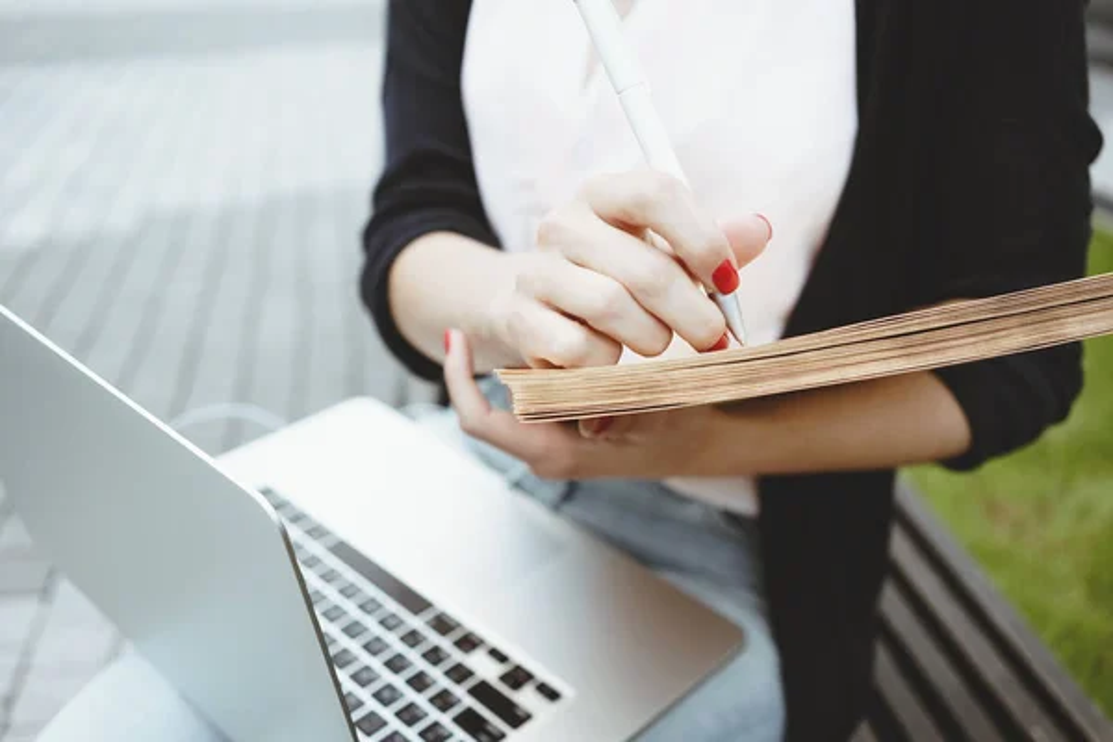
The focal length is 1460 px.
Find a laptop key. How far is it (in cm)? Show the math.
Location: (381, 579)
Endpoints: (334, 544), (425, 611)
Apparent size = sqrt((425 - 334)^2 + (611 - 544)^2) = 113 px
Actual size ≈ 7.0 cm
Distance from the camera = focal length * actual size / apparent size = 1460 * 7.0 / 113 = 90.4 cm
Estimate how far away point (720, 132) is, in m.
0.864
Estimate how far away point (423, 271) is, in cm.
95.0
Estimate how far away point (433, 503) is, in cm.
96.5
